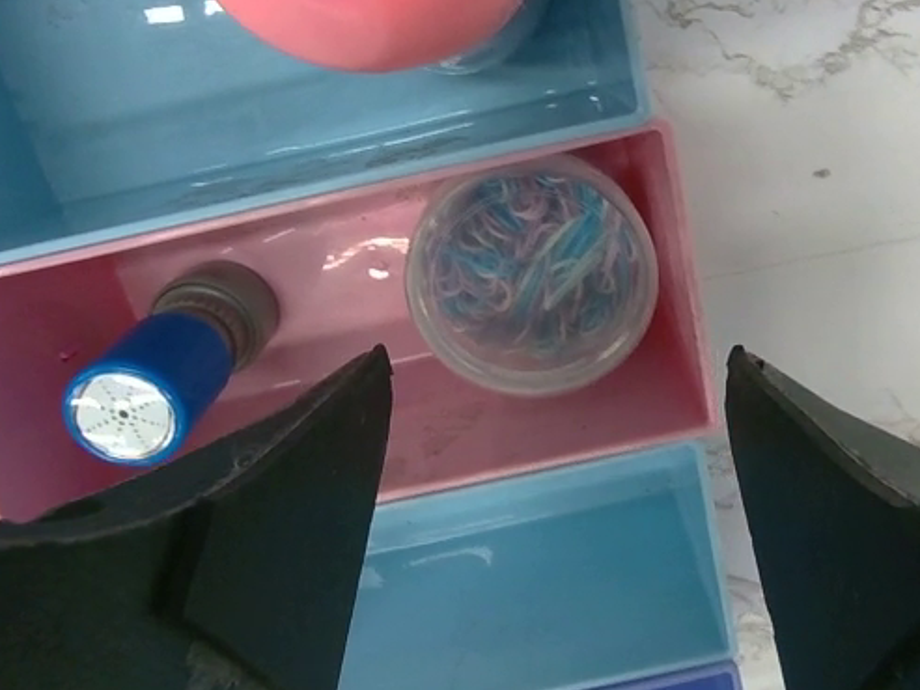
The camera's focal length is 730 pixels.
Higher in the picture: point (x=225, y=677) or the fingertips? the fingertips
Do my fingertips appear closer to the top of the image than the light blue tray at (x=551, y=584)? yes
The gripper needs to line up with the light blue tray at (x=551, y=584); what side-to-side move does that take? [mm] left: 3
